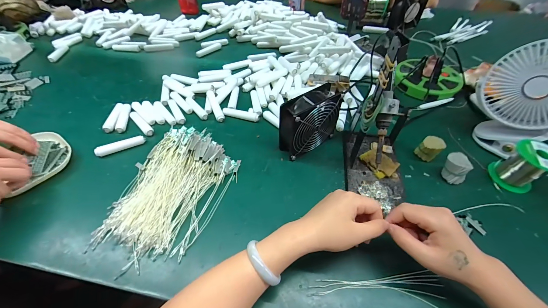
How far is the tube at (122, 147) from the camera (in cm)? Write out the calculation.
Edges: (94, 153), (145, 139)
Actual span ~ 11.0 cm
Apparent span = sqrt((145 - 94)**2 + (153 - 139)**2) = 53 px
Focal length ~ 230 px
Depth = focal length * actual span / apparent span = 230 * 11.0 / 53 = 47.7 cm
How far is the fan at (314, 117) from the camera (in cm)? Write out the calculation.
Edges: (278, 136), (342, 101)
Actual span ~ 14.1 cm
Apparent span = sqrt((342 - 278)**2 + (136 - 101)**2) = 73 px
Depth = focal length * actual span / apparent span = 230 * 14.1 / 73 = 44.4 cm
